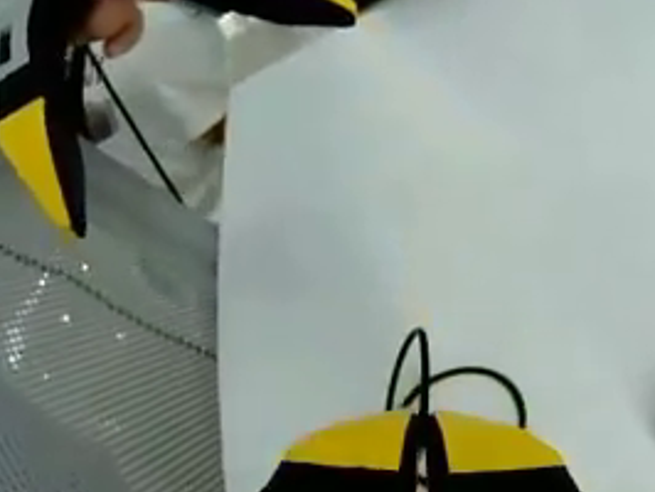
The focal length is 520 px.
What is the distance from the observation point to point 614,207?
180 millimetres

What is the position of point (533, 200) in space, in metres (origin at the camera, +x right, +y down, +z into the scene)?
(0.087, -0.018, 0.207)

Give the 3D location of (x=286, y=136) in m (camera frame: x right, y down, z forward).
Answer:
(-0.031, -0.081, 0.382)

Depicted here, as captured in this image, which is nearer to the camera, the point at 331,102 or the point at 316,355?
the point at 316,355

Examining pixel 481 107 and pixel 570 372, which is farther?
pixel 481 107

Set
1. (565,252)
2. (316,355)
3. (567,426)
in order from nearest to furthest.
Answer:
(567,426) < (565,252) < (316,355)

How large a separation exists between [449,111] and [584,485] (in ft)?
0.756

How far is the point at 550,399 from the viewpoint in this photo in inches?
5.62

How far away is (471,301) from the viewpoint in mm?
186

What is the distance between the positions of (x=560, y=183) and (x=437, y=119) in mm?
110

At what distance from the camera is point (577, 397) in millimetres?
138

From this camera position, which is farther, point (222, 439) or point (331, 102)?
point (331, 102)

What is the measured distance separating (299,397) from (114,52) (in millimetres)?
195

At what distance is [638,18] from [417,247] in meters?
0.224

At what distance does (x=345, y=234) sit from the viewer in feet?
0.838

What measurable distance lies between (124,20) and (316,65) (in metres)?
0.273

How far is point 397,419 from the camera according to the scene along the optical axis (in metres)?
0.105

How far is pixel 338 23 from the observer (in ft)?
0.532

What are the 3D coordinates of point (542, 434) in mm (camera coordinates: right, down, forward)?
(59, 58, 136)

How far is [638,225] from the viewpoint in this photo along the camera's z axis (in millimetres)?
167

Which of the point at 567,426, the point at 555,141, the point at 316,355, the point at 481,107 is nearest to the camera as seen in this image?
the point at 567,426

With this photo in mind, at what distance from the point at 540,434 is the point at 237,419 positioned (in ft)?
0.384

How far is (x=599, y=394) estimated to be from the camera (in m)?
0.134
